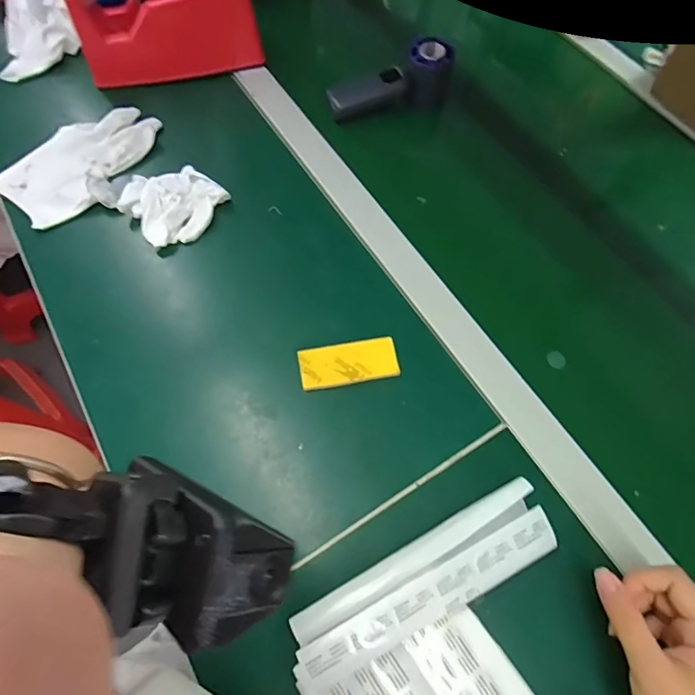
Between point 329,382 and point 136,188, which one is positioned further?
point 136,188

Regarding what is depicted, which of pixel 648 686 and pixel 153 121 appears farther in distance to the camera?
pixel 153 121

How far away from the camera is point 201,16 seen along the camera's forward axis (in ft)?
1.624

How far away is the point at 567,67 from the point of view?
69.2 centimetres

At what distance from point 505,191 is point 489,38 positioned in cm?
37.7

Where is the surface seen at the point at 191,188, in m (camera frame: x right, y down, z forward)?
(-0.163, -0.166, 0.465)

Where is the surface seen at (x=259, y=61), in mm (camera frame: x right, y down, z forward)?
(-109, -356, 552)

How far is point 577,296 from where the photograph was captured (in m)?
0.564

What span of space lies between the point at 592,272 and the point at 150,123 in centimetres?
54.7

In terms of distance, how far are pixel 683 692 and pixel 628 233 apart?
1.420 ft

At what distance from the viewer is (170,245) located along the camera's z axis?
1.457ft

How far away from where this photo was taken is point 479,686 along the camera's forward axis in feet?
0.991

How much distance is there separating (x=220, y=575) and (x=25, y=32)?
71.6 cm

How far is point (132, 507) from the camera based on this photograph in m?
0.111

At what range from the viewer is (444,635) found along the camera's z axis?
31.2cm

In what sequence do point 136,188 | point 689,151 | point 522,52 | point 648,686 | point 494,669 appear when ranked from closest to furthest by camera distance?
point 648,686, point 494,669, point 136,188, point 689,151, point 522,52

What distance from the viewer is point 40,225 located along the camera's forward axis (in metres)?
0.442

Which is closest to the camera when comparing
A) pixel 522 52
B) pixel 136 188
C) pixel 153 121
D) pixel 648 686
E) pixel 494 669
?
pixel 648 686

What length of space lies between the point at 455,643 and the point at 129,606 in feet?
0.921

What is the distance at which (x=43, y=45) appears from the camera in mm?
530

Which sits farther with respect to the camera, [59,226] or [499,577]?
[59,226]

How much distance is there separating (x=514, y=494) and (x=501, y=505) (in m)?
0.013

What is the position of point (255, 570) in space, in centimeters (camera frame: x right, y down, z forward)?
(-2.4, 5.9, 11.7)
